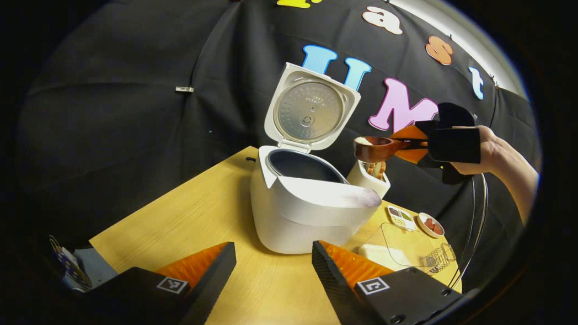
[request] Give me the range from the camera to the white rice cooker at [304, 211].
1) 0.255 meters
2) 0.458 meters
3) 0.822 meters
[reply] 1
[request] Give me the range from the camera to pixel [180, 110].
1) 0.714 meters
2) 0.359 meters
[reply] 1
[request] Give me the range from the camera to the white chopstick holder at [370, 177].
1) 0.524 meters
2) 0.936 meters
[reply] 1
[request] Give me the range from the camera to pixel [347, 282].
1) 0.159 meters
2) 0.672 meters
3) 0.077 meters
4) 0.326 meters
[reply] 3
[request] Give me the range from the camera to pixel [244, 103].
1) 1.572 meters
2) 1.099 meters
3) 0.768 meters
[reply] 3
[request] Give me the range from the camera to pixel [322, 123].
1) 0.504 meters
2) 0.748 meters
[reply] 1
